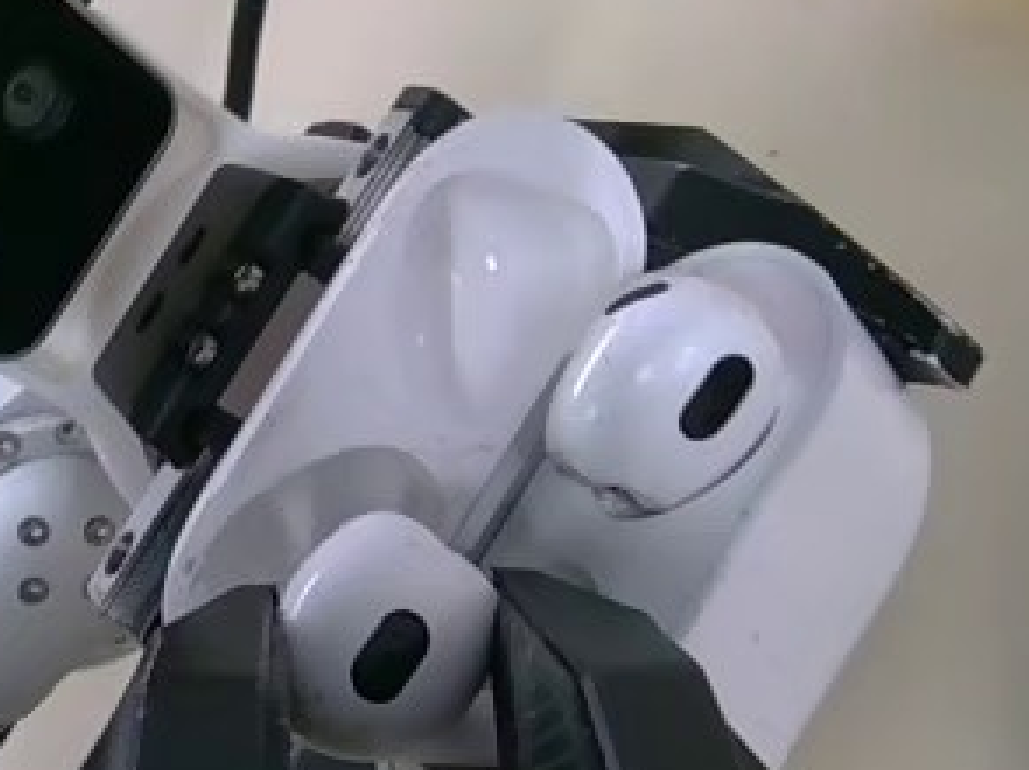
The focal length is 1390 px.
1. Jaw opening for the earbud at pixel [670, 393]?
19 millimetres.
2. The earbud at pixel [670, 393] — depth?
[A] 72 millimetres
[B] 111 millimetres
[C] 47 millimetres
[B]
